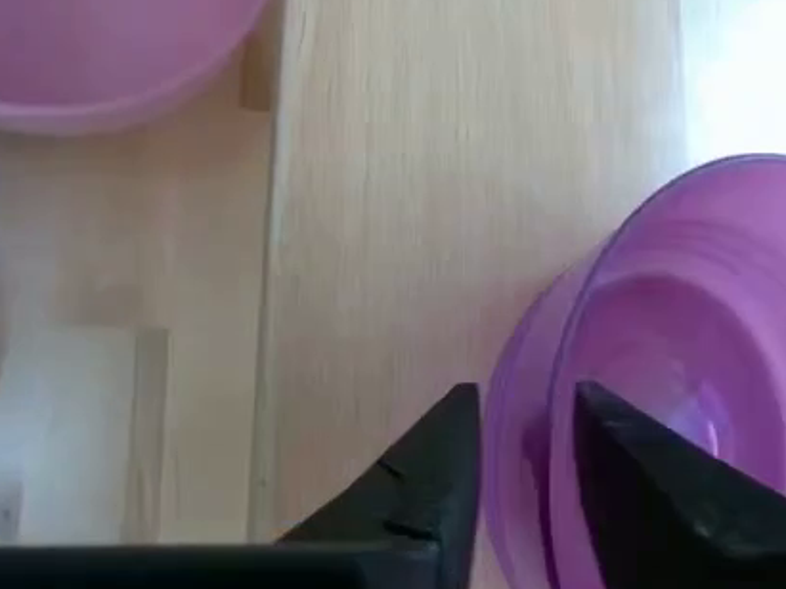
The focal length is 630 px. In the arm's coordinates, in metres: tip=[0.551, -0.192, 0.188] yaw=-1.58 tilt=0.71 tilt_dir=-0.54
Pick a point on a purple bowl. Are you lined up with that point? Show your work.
Purple bowl: pixel (771, 391)
Where the gripper would land if it went straight down: (538, 417)
Error right in the image ≈ 0.065 m
Error up in the image ≈ 0.009 m
Image right, in the arm's axes = (cos(yaw), sin(yaw)) = (cos(-1.58), sin(-1.58)) = (-0.009, -1.000)
Image up, in the arm's axes = (-sin(yaw), cos(yaw)) = (1.000, -0.009)
Move = error right × image right + error up × image up = 0.065 × (-0.009, -1.000) + 0.009 × (1.000, -0.009) = (0.008, -0.065) m
Goal = tip + move = (0.551, -0.192) + (0.008, -0.065) = (0.559, -0.257) m
Distance to move = √(0.008² + (-0.065)²) = 0.065 m
Lined up (within 0.02 m)? 0.065 ≥ 0.02, so no
